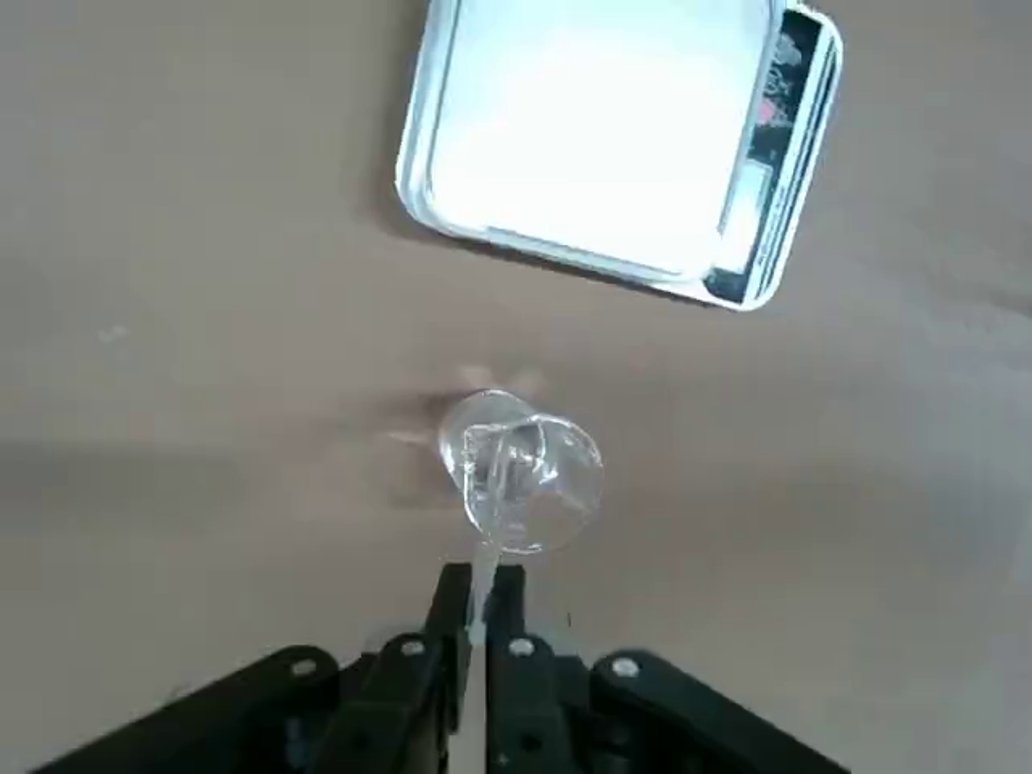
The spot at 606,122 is three centimetres above the table.
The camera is twenty-nine centimetres above the table.
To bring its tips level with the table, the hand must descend sixteen centimetres.
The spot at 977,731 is zero centimetres above the table.
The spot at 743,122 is three centimetres above the table.
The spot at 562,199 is three centimetres above the table.
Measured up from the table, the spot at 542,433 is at five centimetres.
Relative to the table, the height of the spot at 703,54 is three centimetres.
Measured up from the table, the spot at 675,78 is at three centimetres.
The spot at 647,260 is three centimetres above the table.
